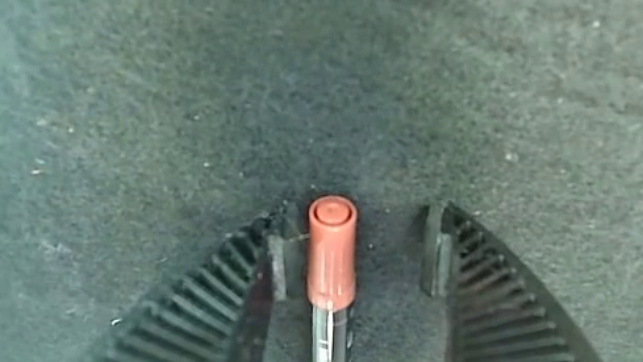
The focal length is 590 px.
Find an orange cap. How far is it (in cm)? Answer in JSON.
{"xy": [332, 274], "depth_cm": 12.2}
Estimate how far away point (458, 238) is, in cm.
11.8
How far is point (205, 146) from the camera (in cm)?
13.1
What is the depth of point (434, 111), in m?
0.123
